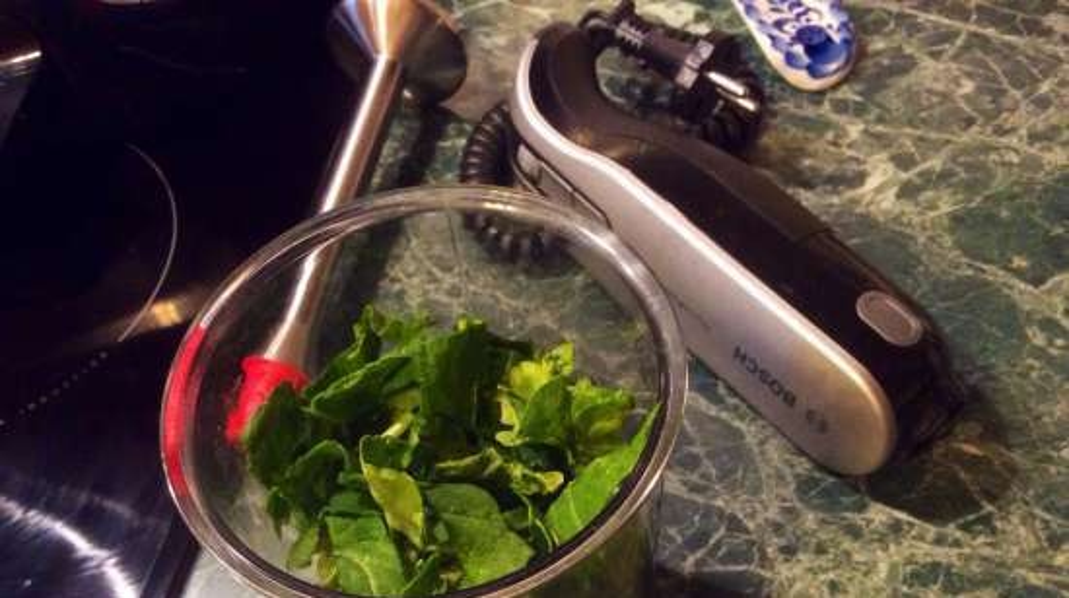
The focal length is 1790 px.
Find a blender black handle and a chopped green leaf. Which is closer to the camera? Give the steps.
Blender black handle: pixel (741, 235), depth ≈ 65.3 cm
Chopped green leaf: pixel (595, 486), depth ≈ 53.8 cm
Compare the depths: 53.8 < 65.3
Answer: chopped green leaf
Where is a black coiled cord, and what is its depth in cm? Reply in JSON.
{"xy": [498, 171], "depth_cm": 74.6}
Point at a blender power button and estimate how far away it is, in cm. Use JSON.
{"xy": [889, 319], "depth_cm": 62.8}
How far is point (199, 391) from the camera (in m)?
0.588
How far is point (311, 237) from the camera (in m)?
0.619
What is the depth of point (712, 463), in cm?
66.0
